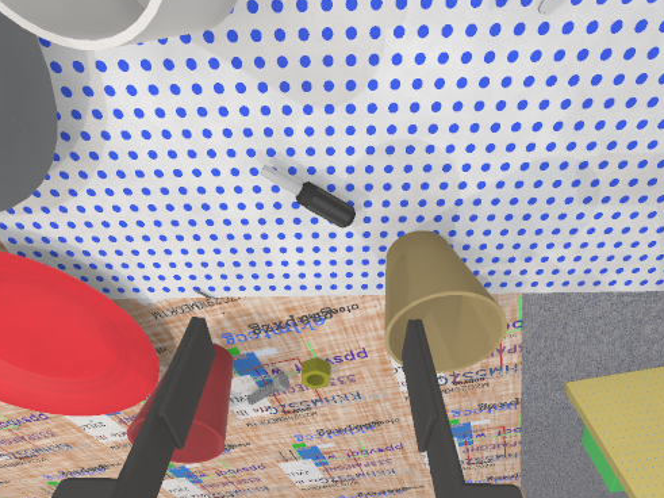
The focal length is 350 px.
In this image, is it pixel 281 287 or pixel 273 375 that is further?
pixel 273 375

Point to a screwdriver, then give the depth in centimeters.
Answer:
(314,198), 25.6 centimeters

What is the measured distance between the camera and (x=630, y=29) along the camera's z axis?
21.2cm

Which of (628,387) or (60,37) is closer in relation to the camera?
(60,37)

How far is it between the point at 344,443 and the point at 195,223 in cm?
39.3

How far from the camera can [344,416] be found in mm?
460

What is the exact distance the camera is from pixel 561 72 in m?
0.23

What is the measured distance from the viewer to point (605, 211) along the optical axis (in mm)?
283

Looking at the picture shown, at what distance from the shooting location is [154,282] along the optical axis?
32.7 centimetres

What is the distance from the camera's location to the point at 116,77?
0.23 metres

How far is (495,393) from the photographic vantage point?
0.43 metres

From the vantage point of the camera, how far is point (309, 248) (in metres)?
0.30

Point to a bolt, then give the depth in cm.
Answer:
[269, 387], 40.3 cm

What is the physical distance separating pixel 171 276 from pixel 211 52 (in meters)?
0.20

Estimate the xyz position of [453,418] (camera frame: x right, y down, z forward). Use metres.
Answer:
(0.164, 0.229, 0.463)

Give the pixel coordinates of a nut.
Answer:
[315, 368]

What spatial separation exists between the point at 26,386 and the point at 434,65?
1.772 ft

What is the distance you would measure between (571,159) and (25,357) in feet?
1.87

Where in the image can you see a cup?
(444, 318)

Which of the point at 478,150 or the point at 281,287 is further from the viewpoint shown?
the point at 281,287

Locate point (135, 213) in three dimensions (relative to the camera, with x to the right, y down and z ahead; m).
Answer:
(-0.162, -0.029, 0.285)

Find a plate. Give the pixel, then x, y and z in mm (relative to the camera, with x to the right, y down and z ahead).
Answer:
[61,343], at (-291, 102, 371)
